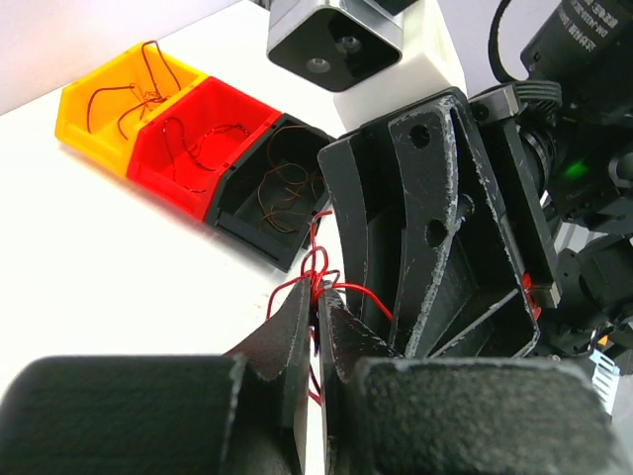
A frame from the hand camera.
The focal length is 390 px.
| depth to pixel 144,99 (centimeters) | 58 |
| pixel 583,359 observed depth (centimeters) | 48 |
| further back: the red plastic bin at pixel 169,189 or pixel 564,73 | red plastic bin at pixel 169,189 |
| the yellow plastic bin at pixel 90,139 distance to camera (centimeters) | 49 |
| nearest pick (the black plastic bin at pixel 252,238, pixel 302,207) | black plastic bin at pixel 252,238 |
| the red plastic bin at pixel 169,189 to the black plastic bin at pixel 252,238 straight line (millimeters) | 122 |
